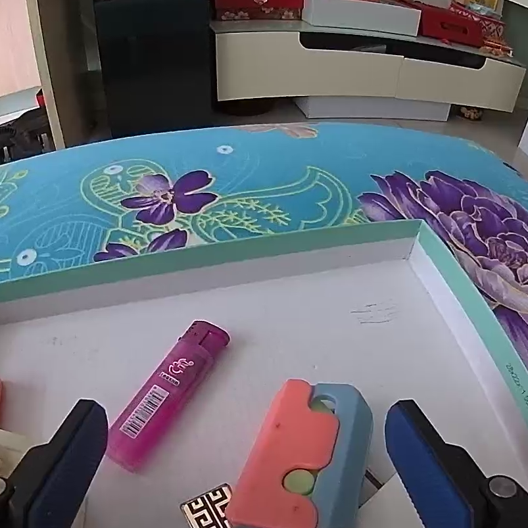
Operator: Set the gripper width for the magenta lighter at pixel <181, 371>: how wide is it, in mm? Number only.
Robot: 20
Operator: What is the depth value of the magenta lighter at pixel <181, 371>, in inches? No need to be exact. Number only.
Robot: 7
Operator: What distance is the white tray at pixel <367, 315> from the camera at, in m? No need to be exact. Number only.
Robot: 0.21
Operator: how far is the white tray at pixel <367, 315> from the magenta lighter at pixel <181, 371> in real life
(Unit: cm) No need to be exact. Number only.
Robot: 10
